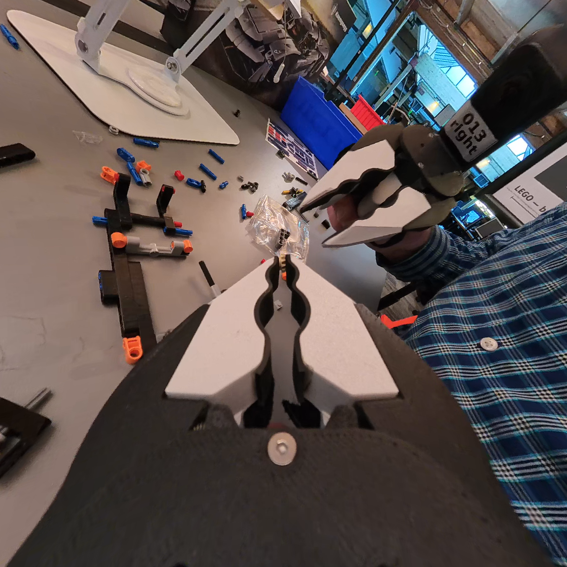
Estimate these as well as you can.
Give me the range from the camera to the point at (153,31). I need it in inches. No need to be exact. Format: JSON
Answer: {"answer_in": 17}
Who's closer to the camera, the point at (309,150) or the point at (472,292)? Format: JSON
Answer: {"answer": "point at (472,292)"}
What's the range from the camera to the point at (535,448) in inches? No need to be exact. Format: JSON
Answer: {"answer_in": 6}
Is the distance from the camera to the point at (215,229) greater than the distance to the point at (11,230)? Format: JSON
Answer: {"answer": true}
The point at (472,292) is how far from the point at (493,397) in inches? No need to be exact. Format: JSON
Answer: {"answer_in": 5}
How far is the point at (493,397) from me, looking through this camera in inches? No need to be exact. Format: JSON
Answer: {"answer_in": 7}
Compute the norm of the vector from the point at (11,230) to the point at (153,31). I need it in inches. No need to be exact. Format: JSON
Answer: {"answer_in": 21}
